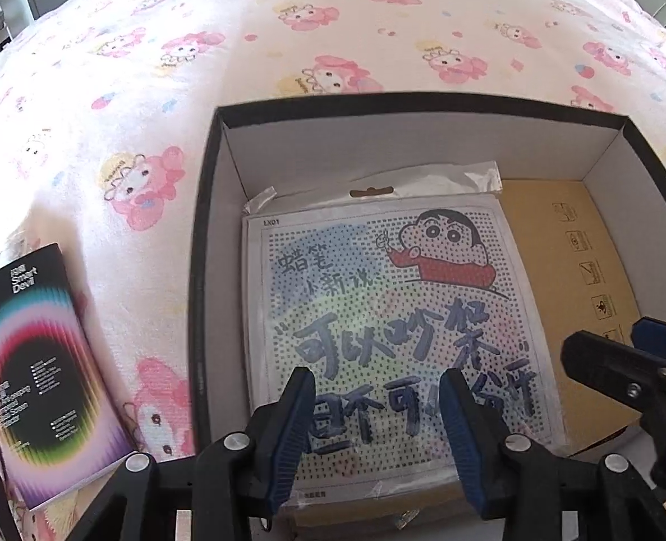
Question: Point to a black box, then give the depth in cm.
Answer: [421, 103], 17.5 cm

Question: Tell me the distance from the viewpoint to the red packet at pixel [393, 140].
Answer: not in view

Question: Judging from the image, how far is the pink cartoon-print bedsheet at pixel [320, 24] from the point at [107, 190]?
Answer: 31.9 cm

Question: So how far away from us is the bagged cartoon-print sheet at pixel [376, 305] in this picture?
Answer: 18.5 cm

